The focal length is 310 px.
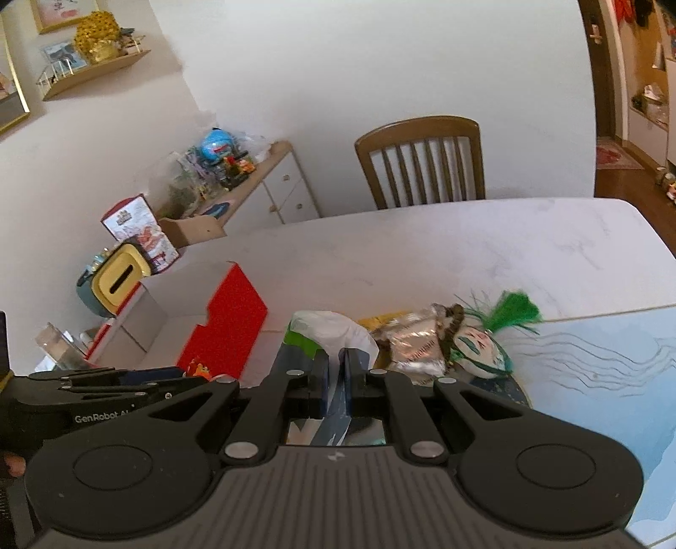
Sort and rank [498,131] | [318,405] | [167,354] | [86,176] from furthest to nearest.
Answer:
[498,131] > [86,176] > [167,354] > [318,405]

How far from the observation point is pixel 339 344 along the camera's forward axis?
0.140m

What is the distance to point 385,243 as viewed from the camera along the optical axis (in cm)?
54.1

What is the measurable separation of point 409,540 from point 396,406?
41 millimetres

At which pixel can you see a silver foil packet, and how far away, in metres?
(412,344), 0.319 metres

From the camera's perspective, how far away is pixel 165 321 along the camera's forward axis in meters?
0.599

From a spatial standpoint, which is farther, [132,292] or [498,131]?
[498,131]

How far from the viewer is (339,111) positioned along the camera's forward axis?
42.72 inches

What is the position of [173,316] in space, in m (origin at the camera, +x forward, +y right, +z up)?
(0.599, -0.335, -0.072)

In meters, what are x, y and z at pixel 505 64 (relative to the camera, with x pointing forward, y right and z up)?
(0.784, 0.592, 0.757)

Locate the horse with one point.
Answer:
[199,370]

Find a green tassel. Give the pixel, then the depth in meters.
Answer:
(513, 311), 0.343 meters

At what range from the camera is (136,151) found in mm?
890

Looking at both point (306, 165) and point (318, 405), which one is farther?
point (306, 165)

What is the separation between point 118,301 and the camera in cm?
66.7

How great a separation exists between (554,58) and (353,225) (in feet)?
3.284

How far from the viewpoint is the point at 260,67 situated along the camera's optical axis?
1008mm

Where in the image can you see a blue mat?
(613, 380)

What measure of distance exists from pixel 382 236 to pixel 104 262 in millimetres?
655

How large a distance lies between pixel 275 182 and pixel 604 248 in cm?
103.0

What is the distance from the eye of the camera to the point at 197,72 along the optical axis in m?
1.049
